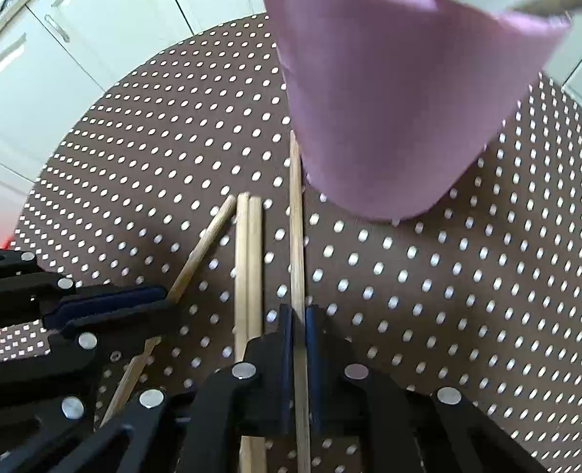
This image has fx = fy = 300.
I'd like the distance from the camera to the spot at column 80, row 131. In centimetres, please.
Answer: 16.6 centimetres, roughly.
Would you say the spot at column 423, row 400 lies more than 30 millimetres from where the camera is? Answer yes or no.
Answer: yes
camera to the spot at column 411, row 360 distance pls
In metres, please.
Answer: About 0.105 metres from the camera.
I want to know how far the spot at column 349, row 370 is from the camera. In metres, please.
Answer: Looks like 0.077 metres.
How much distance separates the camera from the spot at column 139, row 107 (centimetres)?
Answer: Somewhere near 15.9 centimetres.
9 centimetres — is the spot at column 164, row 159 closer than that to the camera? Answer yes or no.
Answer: no
